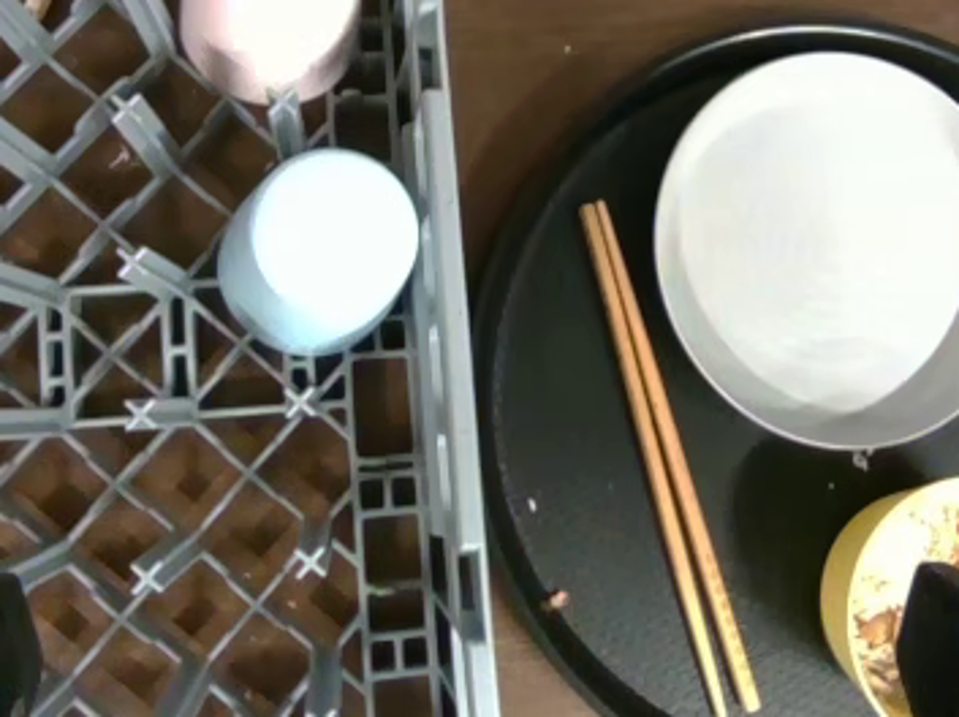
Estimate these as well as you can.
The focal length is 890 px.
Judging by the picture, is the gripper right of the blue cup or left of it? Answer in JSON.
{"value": "right"}
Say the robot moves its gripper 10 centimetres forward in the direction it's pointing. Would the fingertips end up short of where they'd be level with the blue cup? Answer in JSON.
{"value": true}
